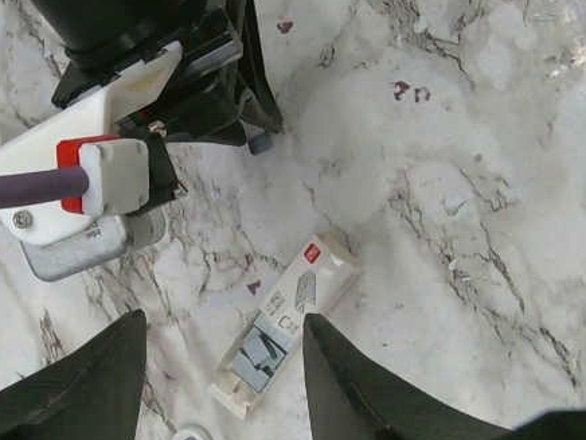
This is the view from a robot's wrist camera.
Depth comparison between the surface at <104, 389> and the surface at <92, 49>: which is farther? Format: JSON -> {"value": "surface at <92, 49>"}
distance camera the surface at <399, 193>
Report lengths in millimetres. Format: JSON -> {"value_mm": 287}
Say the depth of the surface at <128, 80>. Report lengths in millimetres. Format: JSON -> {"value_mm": 154}
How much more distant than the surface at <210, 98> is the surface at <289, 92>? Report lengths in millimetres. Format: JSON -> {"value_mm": 124}
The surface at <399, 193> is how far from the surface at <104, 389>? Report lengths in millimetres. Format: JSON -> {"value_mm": 214}
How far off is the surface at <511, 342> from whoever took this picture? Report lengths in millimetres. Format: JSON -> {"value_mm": 263}
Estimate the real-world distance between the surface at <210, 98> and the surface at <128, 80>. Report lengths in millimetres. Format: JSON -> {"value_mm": 38}
